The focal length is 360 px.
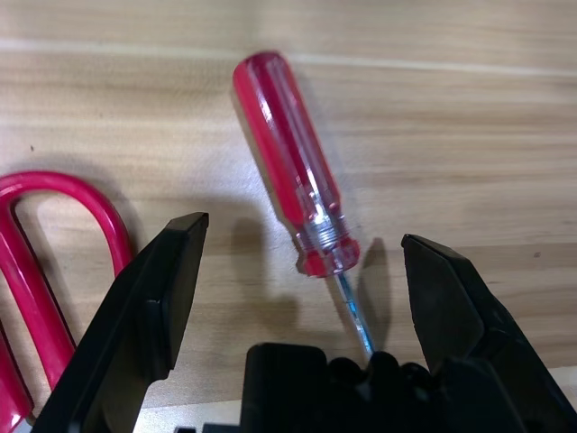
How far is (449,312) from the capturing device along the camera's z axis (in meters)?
0.090

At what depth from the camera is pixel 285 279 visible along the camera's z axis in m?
0.138

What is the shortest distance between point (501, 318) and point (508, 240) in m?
0.086

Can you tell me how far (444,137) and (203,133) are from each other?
3.86 inches

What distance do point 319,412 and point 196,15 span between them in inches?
5.65

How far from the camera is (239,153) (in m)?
0.138

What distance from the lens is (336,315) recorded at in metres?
0.139

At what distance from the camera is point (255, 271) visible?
0.137m

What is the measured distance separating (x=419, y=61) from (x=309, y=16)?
49mm

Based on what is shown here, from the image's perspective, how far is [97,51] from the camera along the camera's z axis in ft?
0.440

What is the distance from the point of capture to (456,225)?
146mm

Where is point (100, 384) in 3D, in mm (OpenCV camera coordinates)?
(-32, 29, 61)

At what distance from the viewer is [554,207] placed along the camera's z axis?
5.94 inches

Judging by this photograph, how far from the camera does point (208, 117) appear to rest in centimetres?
13.7

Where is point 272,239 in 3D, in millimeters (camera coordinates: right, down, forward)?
(-5, 8, 138)

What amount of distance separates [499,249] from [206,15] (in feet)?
0.501

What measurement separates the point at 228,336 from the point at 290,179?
0.064m

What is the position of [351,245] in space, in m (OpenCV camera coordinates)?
(0.024, 0.009, 0.128)
